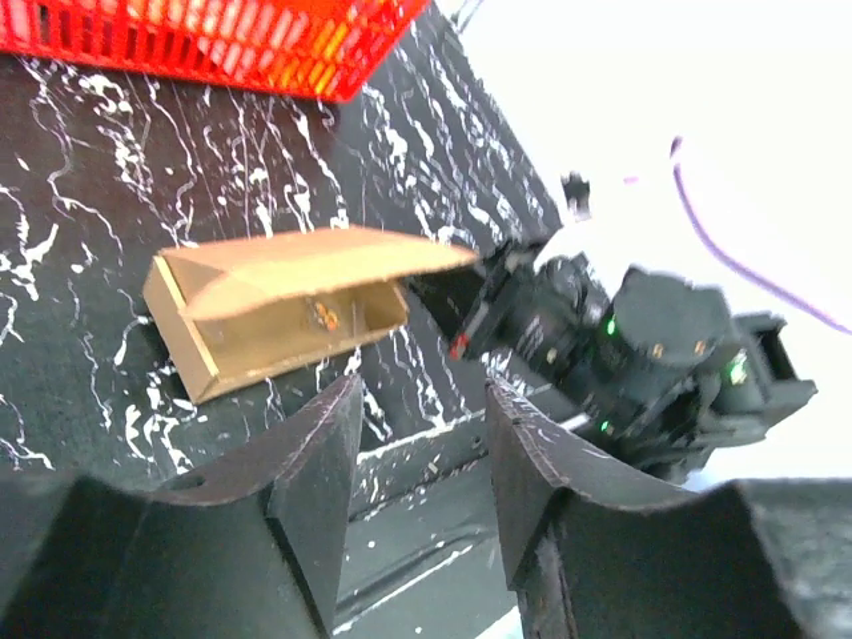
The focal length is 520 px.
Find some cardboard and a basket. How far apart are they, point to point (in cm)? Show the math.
Cardboard: pixel (229, 312), depth: about 27.0 cm
Basket: pixel (321, 49), depth: about 52.4 cm
Offset in the image plane: about 27.3 cm
Depth offset = 52.4 - 27.0 = 25.4 cm
Distance = sqrt(offset in the image plane^2 + depth offset^2) = sqrt(27.3^2 + 25.4^2) = 37.3 cm
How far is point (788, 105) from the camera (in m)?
0.602
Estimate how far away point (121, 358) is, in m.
0.360
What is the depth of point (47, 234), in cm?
37.0
